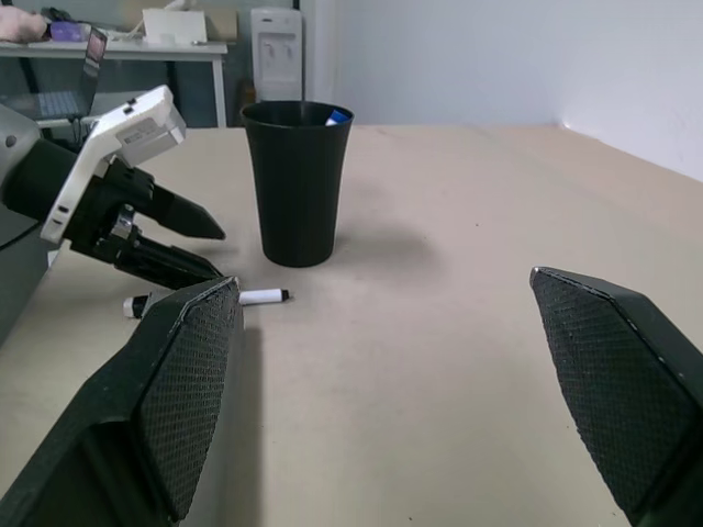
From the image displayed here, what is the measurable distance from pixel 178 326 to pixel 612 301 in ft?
0.24

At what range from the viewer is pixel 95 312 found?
0.976ft

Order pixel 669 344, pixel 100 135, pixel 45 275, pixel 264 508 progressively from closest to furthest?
1. pixel 669 344
2. pixel 264 508
3. pixel 100 135
4. pixel 45 275

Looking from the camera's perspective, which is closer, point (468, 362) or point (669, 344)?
point (669, 344)

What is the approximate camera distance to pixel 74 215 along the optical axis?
0.839 ft

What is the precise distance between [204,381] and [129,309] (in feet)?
0.78

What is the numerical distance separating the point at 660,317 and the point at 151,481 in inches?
3.23

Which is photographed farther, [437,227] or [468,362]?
[437,227]

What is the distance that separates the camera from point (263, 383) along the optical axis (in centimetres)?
24.8

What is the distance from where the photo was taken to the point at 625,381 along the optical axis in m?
0.07

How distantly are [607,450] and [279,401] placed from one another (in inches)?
7.45

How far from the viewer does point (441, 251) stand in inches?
15.44

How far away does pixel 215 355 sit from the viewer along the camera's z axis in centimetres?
8.6

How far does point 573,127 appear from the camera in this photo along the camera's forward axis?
865 mm

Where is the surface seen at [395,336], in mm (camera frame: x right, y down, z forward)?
(33, 50, 289)

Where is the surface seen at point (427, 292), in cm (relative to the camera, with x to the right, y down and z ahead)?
(6.2, 2.4, 33.6)

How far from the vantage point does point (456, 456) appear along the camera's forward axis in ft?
0.70

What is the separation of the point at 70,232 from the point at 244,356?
129mm

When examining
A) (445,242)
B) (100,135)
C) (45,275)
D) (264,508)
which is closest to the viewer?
(264,508)

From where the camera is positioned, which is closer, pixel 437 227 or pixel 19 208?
pixel 19 208

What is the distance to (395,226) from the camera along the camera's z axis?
0.43 meters

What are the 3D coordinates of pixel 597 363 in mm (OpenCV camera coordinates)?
(44, 18, 76)

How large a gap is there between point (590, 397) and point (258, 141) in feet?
0.87
